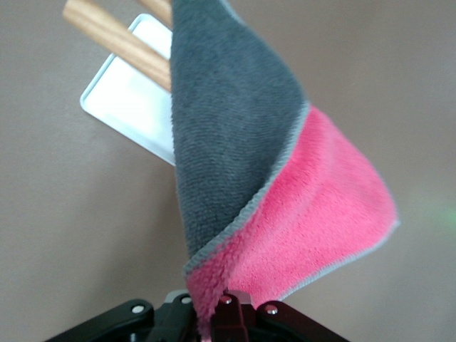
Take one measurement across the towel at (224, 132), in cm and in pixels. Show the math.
Actual size ~ 17.5 cm
Endpoints: (172, 36), (306, 283)
Size in pixels = sqrt((306 - 172)**2 + (283 - 36)**2) = 281 px
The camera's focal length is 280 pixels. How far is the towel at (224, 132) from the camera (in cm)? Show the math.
Distance = focal length * actual size / size in pixels = 280 * 17.5 / 281 = 17.4 cm
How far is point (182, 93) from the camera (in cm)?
14.3
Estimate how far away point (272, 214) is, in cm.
16.2
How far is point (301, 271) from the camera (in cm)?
18.5
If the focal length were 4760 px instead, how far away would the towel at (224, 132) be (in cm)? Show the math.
Distance = focal length * actual size / size in pixels = 4760 * 17.5 / 281 = 296.4 cm
